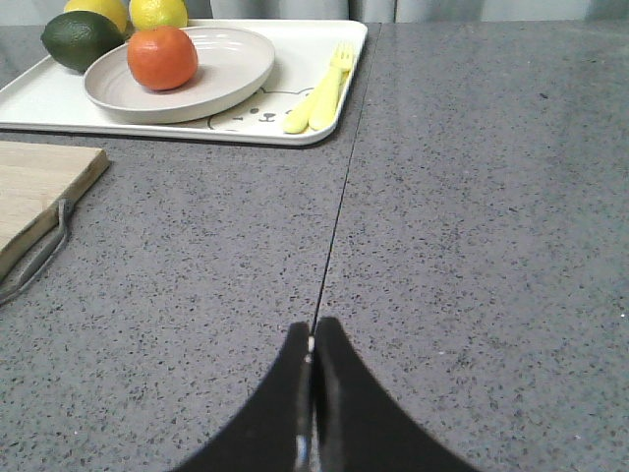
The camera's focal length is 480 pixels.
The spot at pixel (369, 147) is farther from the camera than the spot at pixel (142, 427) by 174 mm.
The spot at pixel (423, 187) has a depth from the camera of 378 mm.
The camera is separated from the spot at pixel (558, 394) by 248 mm.
